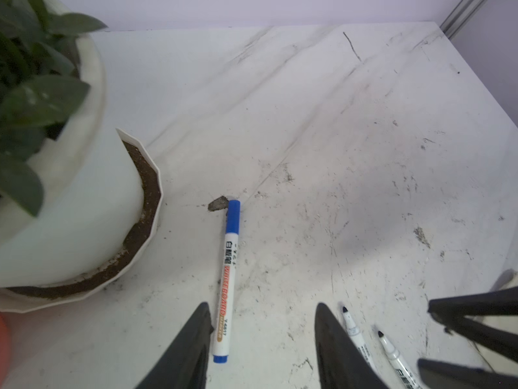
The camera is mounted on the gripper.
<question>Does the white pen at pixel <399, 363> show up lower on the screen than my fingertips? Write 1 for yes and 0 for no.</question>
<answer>1</answer>
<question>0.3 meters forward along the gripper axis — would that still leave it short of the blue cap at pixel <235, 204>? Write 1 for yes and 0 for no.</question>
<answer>0</answer>
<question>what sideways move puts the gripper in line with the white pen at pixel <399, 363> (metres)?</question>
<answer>right by 0.130 meters</answer>
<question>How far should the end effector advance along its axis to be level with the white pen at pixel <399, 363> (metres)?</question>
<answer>0.056 meters</answer>
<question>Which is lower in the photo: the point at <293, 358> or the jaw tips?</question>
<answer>the point at <293, 358></answer>
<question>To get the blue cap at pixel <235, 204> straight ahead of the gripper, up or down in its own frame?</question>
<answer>down</answer>
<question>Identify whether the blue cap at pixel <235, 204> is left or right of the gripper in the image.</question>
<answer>left</answer>
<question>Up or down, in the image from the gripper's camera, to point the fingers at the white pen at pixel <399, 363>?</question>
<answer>down</answer>
